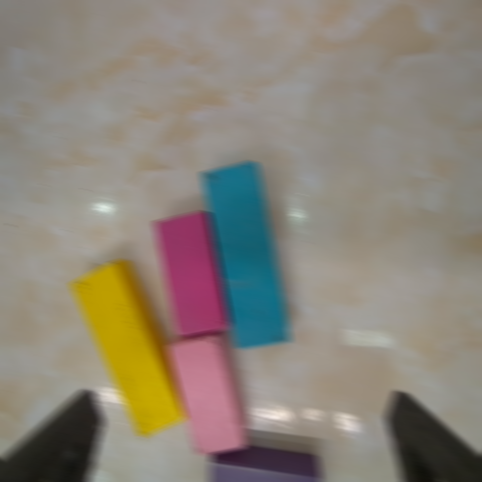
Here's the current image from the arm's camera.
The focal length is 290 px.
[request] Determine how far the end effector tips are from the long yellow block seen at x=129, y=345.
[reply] roughly 0.094 metres
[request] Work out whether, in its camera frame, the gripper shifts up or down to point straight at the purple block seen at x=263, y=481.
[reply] down
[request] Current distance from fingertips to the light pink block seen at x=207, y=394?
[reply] roughly 0.071 metres
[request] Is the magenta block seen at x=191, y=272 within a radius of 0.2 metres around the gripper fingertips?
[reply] yes
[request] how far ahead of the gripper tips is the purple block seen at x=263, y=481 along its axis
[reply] roughly 0.026 metres
